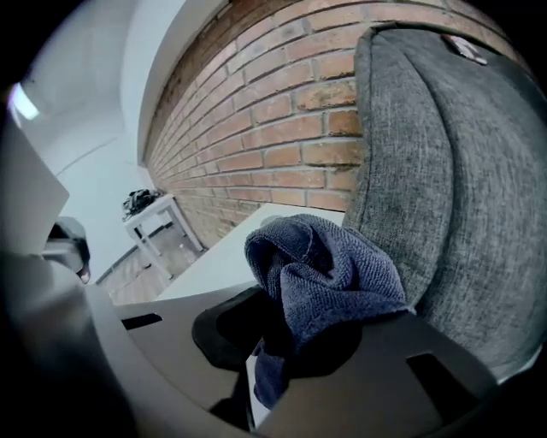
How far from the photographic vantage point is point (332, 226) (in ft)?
0.28

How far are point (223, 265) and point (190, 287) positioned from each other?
0.08m

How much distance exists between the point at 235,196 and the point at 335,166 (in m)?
0.40

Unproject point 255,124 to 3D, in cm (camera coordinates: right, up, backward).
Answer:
(-6.3, 24.9, -30.0)

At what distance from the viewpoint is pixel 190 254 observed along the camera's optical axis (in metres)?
1.21

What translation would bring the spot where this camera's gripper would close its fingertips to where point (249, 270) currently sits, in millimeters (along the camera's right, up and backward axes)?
(-46, -42, -112)

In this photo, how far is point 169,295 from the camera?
18.5 centimetres

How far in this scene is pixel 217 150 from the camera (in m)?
0.43

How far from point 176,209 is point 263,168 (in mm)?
1337

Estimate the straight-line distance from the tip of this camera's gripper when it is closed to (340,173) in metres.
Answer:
0.26

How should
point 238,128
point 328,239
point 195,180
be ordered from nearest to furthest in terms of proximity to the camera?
point 328,239, point 238,128, point 195,180

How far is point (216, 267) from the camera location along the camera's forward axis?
236mm

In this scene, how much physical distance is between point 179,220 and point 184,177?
0.73 meters

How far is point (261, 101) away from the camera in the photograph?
0.26 meters

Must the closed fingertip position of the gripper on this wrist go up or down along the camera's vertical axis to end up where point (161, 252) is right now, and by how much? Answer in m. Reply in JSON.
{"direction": "down", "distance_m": 0.507}

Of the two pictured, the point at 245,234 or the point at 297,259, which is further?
the point at 245,234

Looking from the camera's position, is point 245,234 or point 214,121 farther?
point 214,121

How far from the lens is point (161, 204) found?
105.8cm

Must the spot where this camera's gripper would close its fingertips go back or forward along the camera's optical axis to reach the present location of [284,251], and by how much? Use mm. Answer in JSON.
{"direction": "back", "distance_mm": 18}

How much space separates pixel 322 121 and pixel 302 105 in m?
0.06

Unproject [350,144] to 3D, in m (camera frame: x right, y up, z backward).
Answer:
(0.140, 0.145, -0.217)

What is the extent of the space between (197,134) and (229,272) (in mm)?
573

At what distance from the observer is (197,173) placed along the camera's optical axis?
608mm

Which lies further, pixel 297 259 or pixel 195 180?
pixel 195 180

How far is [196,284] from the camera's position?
20.5 centimetres

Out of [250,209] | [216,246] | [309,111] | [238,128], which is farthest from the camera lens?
[250,209]

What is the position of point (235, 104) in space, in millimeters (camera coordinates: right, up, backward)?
(-127, 325, -292)
